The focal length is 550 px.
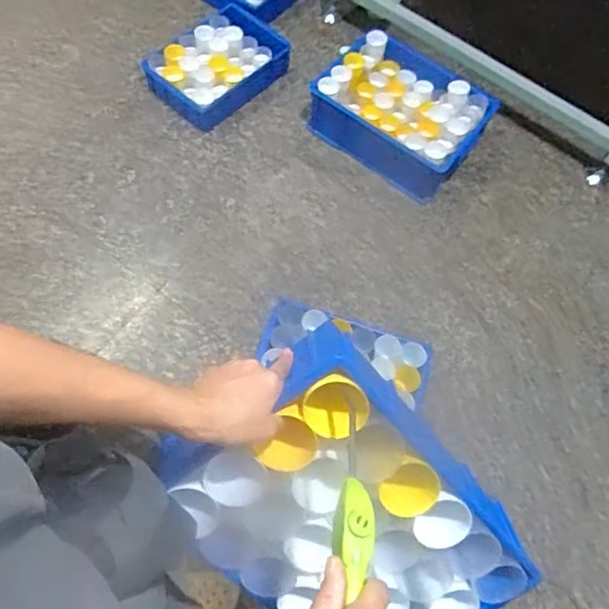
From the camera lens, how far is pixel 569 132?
1.673 meters

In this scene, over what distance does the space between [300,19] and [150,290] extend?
107.3cm

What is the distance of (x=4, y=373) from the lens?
1.108 feet

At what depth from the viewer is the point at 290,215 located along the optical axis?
1541 millimetres

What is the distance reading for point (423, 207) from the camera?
1557 mm

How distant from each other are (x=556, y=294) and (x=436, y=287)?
33.1 centimetres

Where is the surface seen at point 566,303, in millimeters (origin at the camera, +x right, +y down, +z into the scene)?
(710, -3, 1486)

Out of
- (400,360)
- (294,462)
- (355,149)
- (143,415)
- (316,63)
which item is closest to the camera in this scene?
(143,415)

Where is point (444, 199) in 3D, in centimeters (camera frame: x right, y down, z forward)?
(40.1, -30.0, 156.3)

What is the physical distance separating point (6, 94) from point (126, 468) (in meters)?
1.542

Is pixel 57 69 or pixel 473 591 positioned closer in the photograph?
pixel 473 591

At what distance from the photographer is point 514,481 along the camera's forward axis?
49.35 inches

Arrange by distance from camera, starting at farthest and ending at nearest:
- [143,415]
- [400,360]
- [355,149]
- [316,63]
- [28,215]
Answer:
[316,63]
[355,149]
[28,215]
[400,360]
[143,415]

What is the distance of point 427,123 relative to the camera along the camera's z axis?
150.3cm

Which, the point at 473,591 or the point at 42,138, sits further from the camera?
the point at 42,138

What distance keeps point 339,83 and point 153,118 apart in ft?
1.810

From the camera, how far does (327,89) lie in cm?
150.2

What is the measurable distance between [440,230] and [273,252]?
47.3 centimetres

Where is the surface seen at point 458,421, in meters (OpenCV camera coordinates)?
(0.373, 0.285, 1.325)

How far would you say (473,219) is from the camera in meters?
1.565

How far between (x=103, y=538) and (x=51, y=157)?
137.3 cm

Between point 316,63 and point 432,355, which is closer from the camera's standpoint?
point 432,355

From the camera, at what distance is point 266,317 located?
1387 millimetres
